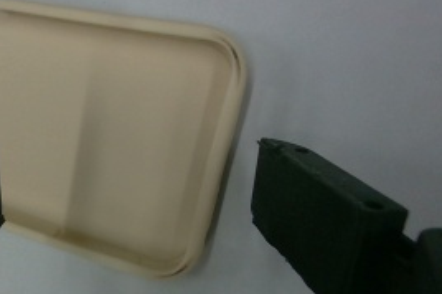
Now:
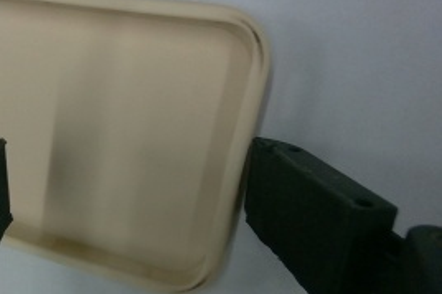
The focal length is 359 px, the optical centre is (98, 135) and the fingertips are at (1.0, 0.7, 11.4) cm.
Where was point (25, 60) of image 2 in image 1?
[35, 69]
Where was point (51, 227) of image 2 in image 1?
[56, 218]
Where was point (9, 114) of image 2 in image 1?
[18, 117]
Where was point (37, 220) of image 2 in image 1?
[43, 212]
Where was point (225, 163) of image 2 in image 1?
[206, 163]
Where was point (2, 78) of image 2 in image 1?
[14, 84]
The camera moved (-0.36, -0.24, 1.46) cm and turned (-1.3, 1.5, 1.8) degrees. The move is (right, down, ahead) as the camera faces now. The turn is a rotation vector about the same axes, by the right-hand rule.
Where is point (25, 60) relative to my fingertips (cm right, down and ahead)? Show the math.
In image 1: (35, 69)
Lens distortion: small
With the camera's turn undone = (35, 69) rotated by (1.3, -1.5, -1.8) degrees = (23, 62)
Disparity in x = 23 - 25 = -2 px, too small to triangulate
Estimated depth: about 11.9 cm
Right of the camera = (x - centre x) * depth / focal length = (25 - 98) * 11.9 / 359 = -2.4 cm
Down from the camera = (y - centre y) * depth / focal length = (60 - 135) * 11.9 / 359 = -2.5 cm
From the fingertips = (right, down, depth) - fingertips = (-2.4, -2.5, 11.9) - (1.0, 0.7, 11.4) = (-3.4, -3.2, 0.5) cm
If I closed now, would that point be between the fingertips? no
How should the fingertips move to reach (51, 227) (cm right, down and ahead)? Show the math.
In image 1: (56, 218)
Lens distortion: small
With the camera's turn undone = (56, 218) rotated by (1.3, -1.5, -1.8) degrees = (49, 211)
Disparity in y = 211 - 227 = -16 px
Pixels from centre = 211 - 135 = 76 px
Depth = (focal length * move down - pixels from centre * move ahead) / disparity = (359 * (-0.24) - 76 * 1.46) / (-16) = (-86.16 - 110.96) / (-16) = -197.12 / (-16) = 12.3 cm
Right of the camera = (x - centre x) * depth / focal length = (51 - 98) * 12.3 / 359 = -1.6 cm
Down from the camera = (y - centre y) * depth / focal length = (227 - 135) * 12.3 / 359 = 3.2 cm
From the fingertips = (right, down, depth) - fingertips = (-1.6, 3.2, 12.3) - (1.0, 0.7, 11.4) = (-2.6, 2.5, 0.9) cm
If I closed now, would that point be between the fingertips? no
